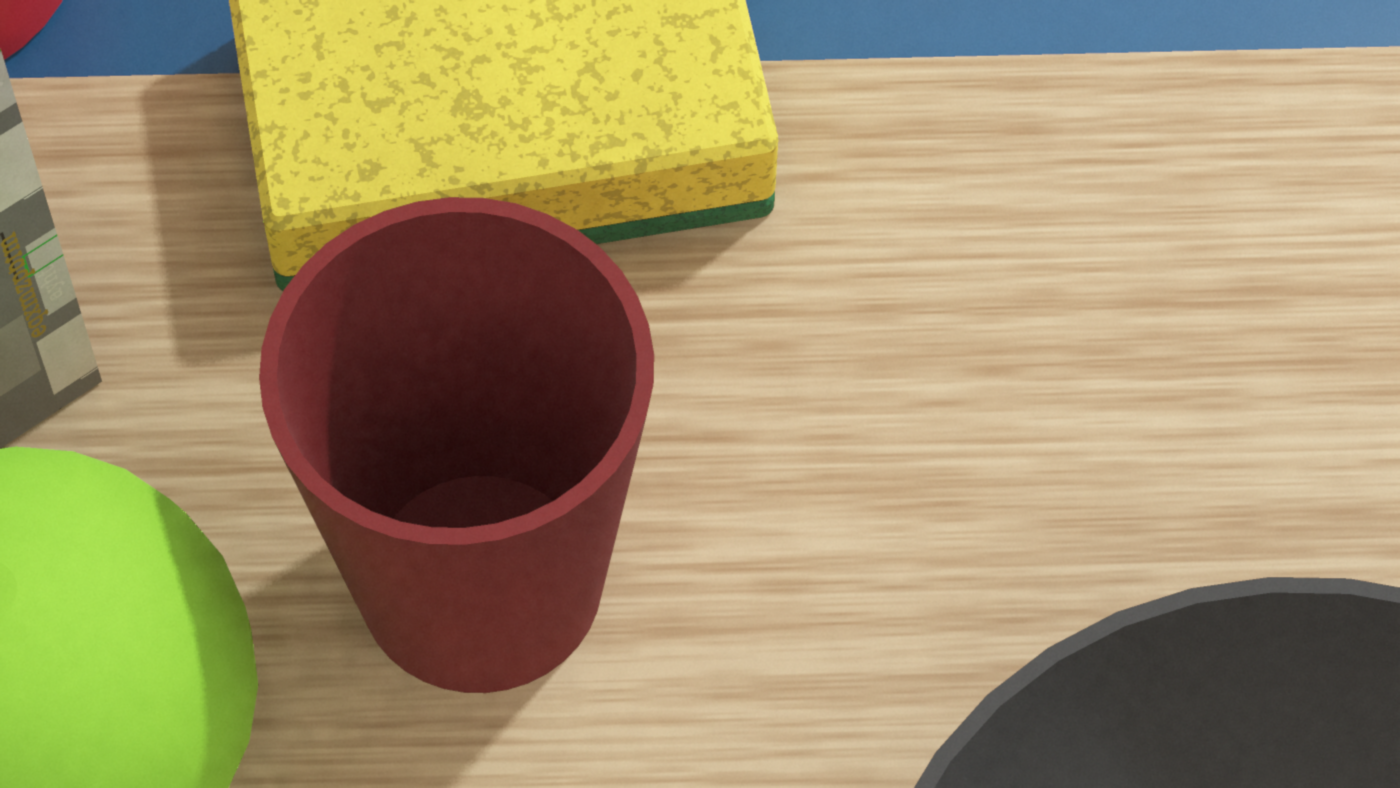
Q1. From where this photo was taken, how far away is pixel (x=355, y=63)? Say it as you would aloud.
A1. twenty-six inches

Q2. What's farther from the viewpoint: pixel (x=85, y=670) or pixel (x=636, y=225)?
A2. pixel (x=636, y=225)

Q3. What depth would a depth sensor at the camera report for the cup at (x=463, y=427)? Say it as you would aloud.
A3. twenty-five inches

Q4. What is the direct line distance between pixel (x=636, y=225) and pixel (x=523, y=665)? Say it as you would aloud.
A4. four inches

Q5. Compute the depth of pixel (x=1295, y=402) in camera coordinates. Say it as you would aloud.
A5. twenty-six inches

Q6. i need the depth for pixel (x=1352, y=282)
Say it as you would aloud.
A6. twenty-seven inches

